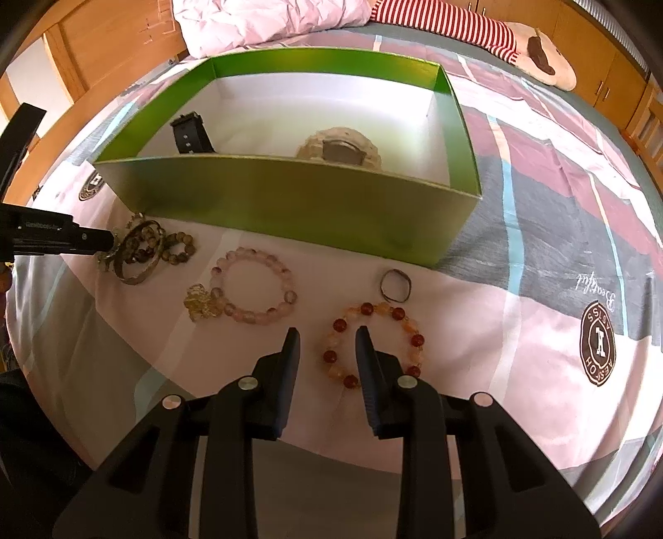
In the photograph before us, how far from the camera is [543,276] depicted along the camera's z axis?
0.505ft

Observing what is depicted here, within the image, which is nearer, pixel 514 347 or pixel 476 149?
pixel 514 347

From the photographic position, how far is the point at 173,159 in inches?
4.55

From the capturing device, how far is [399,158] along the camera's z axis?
20.6cm

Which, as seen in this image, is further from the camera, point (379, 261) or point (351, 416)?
point (379, 261)

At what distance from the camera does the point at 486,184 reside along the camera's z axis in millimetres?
194

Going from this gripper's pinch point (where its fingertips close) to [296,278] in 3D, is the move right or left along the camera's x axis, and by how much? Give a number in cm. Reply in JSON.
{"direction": "left", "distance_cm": 2.0}

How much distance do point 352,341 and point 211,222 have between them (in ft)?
0.431

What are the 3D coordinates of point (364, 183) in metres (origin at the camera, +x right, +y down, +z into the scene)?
(0.017, -0.039, 0.110)

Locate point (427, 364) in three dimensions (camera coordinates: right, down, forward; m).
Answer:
(0.059, 0.055, 0.135)

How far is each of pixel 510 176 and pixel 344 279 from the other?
8.27 inches

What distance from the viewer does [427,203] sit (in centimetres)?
11.0

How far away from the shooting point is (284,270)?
0.533 feet

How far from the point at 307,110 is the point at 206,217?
173 mm

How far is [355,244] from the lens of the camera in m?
0.158

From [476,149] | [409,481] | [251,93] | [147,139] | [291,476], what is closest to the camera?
[409,481]

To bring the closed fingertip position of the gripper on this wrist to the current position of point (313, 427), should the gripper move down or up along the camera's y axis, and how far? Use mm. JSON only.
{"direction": "down", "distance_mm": 50}

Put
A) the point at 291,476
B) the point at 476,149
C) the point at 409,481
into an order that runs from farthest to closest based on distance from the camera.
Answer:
the point at 476,149
the point at 291,476
the point at 409,481

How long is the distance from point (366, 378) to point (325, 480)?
0.267 feet

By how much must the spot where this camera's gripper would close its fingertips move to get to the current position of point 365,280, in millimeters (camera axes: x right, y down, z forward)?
(23, -30, 29)

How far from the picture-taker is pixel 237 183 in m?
0.128

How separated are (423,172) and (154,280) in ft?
0.774

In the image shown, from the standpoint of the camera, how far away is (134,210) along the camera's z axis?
0.186 m

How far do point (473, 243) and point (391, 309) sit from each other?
0.277 feet

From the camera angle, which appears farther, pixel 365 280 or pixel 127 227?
pixel 127 227

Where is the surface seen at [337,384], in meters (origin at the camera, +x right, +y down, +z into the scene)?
(0.005, 0.064, 0.133)

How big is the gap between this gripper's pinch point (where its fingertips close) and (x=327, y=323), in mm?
19
